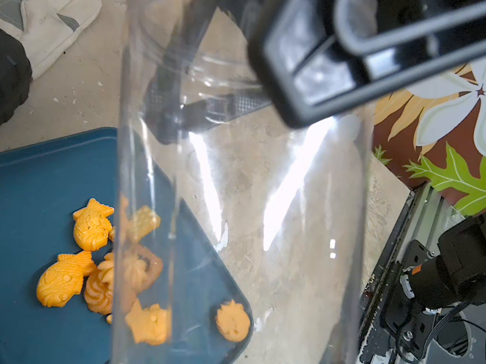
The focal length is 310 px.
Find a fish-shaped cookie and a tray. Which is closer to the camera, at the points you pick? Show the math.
Fish-shaped cookie: pixel (61, 282), depth ≈ 27.9 cm
Tray: pixel (0, 202), depth ≈ 31.1 cm
Depths: 27.9 < 31.1
Answer: fish-shaped cookie
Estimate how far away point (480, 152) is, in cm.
60.2
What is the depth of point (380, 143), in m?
0.720
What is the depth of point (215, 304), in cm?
5.6
